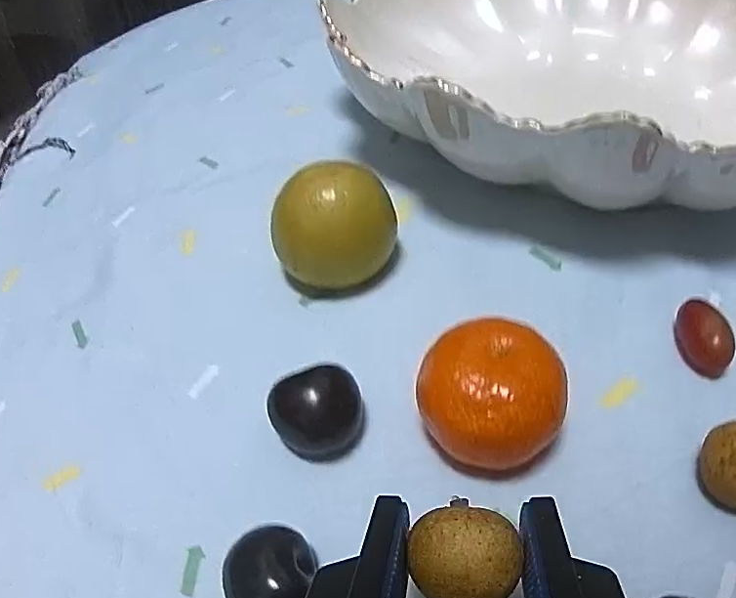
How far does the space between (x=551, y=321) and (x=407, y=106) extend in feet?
0.32

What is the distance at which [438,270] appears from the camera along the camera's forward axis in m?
0.23

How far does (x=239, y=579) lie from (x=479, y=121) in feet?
0.53

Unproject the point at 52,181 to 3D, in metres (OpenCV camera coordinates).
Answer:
(-0.187, -0.072, 0.315)

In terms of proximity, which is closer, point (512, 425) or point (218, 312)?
point (512, 425)

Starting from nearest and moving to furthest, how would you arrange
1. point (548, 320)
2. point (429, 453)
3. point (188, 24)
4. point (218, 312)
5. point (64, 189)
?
point (429, 453) < point (548, 320) < point (218, 312) < point (64, 189) < point (188, 24)

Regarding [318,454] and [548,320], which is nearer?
[318,454]

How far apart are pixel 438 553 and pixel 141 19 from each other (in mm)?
644

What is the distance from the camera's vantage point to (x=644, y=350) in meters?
0.20

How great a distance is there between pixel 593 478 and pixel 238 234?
17.9cm

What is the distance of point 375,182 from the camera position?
222 mm

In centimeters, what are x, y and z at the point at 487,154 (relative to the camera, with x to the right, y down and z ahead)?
(4.3, -5.4, 21.5)

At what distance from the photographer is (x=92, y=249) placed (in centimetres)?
26.9

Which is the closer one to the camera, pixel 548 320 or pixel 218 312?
pixel 548 320

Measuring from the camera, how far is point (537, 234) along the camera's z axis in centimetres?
24.2

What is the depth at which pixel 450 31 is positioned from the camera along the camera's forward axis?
350 mm

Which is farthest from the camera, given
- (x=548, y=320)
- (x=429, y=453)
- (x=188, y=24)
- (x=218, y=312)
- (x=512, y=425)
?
(x=188, y=24)

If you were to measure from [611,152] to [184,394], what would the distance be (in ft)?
0.56

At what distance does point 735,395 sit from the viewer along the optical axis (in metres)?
0.18

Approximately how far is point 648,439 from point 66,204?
0.30 meters

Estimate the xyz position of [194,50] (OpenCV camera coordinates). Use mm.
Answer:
(-134, -187, 412)

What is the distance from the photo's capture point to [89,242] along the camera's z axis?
0.27m

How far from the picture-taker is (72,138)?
34.7 centimetres
